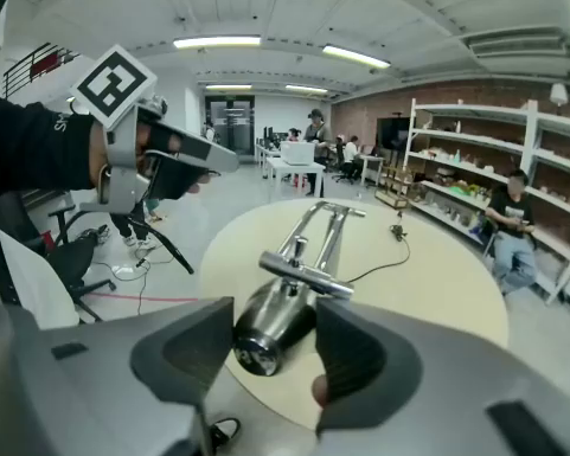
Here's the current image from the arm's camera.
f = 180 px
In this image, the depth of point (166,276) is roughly 135 centimeters.
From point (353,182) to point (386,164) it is 92 centimeters.
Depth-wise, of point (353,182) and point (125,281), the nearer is point (125,281).
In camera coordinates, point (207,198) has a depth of 304 centimeters.
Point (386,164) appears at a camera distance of 366 centimeters.
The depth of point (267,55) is 261 centimeters.
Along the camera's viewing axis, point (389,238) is 64 centimeters out.
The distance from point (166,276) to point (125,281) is 39 centimeters.
